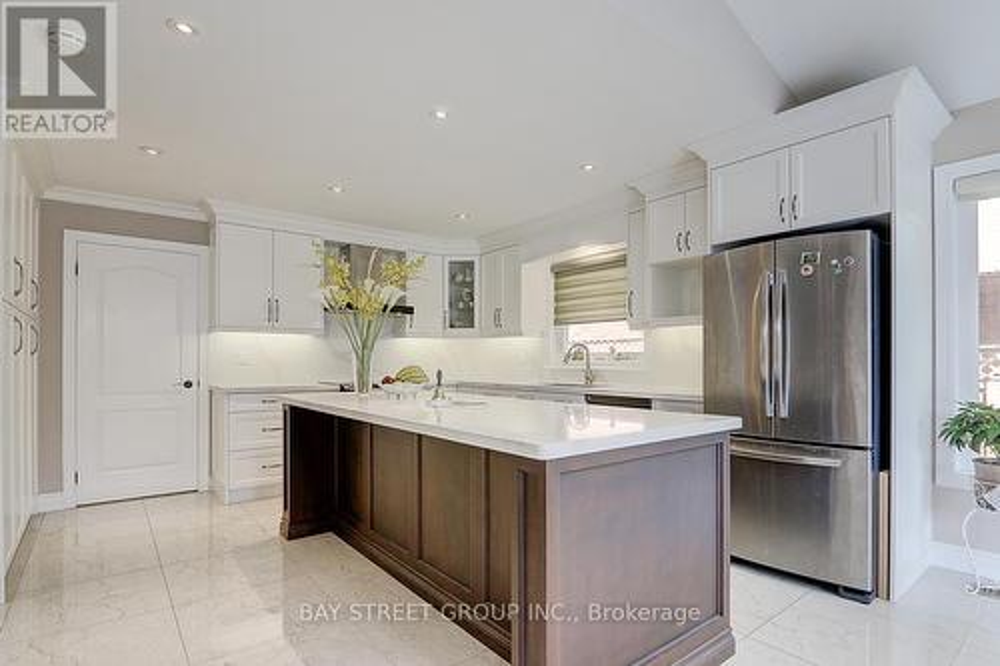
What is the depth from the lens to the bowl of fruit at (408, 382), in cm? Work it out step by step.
Edge pixels: (380, 383), (432, 383)
Actual span across the line of sight: about 29.1 cm
Apparent span = 432 - 380 = 52 px
Focal length: about 540 px
Distance from the camera = focal length * actual span / apparent span = 540 * 29.1 / 52 = 302.2 cm
